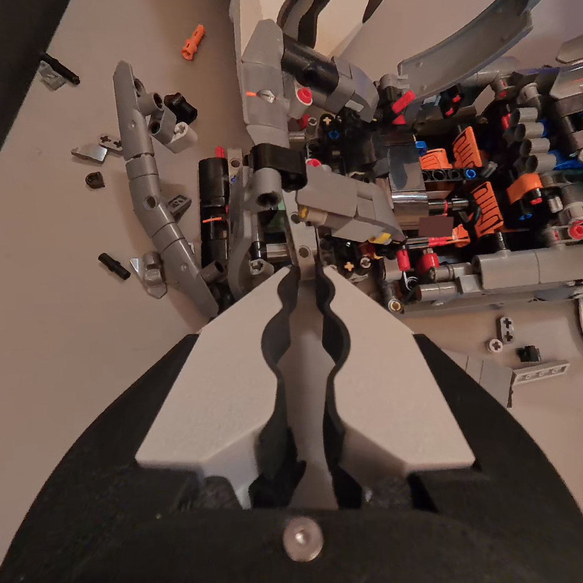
range to the point at 105,553 - 4.8 cm
the point at 114,236 depth - 18.1 cm
camera range to the point at 135,97 - 15.5 cm
